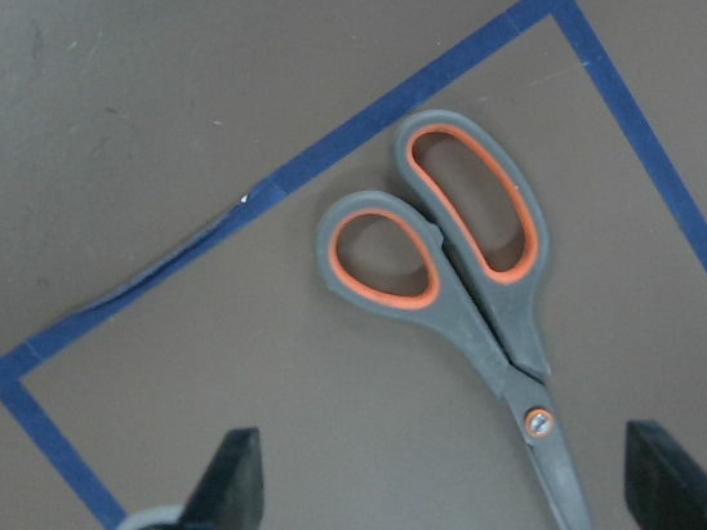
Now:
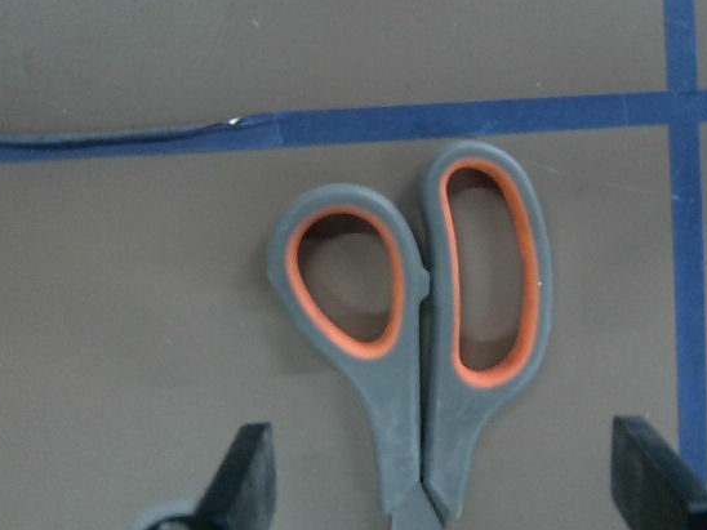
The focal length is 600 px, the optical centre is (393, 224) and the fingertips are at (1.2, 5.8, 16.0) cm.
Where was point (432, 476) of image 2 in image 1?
[516, 356]
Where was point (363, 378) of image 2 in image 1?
[430, 319]
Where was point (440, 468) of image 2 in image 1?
[519, 348]
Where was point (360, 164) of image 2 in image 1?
[346, 176]
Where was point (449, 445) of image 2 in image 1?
[516, 330]
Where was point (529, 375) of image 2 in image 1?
[545, 253]
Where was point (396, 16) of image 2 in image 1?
[310, 57]
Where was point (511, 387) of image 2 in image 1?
[537, 268]
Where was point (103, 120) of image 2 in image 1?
[160, 247]
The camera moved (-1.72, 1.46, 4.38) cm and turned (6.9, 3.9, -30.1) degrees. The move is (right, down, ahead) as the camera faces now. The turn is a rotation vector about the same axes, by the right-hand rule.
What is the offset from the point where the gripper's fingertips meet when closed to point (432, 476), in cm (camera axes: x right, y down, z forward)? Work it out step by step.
Same point in image 1: (516, 356)
Lens distortion: small
Without the rotation = (516, 356) rotated by (-6.9, -3.9, 30.1) degrees = (376, 465)
Shift in x = 376 − 432 = -56 px
Pixels from centre = 376 − 393 = -17 px
Depth = (focal length × move right − pixels from centre × move ahead) / shift = (600 × (-1.72) − (-17) × 4.38) / (-56) = (-1032 − (-74.46)) / (-56) = -957.54 / (-56) = 17.1 cm
Right of the camera = (x − centre x) × depth / focal length = (432 − 393) × 17.1 / 600 = 1.1 cm
Down from the camera = (y − centre y) × depth / focal length = (476 − 224) × 17.1 / 600 = 7.2 cm
From the fingertips = (right, down, depth) − fingertips = (1.1, 7.2, 17.1) − (1.2, 5.8, 16.0) = (-0.1, 1.4, 1.1) cm
Between the fingers? maybe
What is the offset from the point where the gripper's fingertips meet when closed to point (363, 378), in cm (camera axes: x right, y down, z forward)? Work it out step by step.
Same point in image 1: (430, 319)
Lens distortion: small
Without the rotation = (430, 319) rotated by (-6.9, -3.9, 30.1) degrees = (318, 387)
Shift in x = 318 − 363 = -45 px
Pixels from centre = 318 − 393 = -75 px
Depth = (focal length × move right − pixels from centre × move ahead) / shift = (600 × (-1.72) − (-75) × 4.38) / (-45) = (-1032 − (-328.5)) / (-45) = -703.5 / (-45) = 15.6 cm
Right of the camera = (x − centre x) × depth / focal length = (363 − 393) × 15.6 / 600 = -0.8 cm
Down from the camera = (y − centre y) × depth / focal length = (378 − 224) × 15.6 / 600 = 4.0 cm
From the fingertips = (right, down, depth) − fingertips = (-0.8, 4.0, 15.6) − (1.2, 5.8, 16.0) = (-2.0, -1.8, -0.4) cm
Between the fingers? no
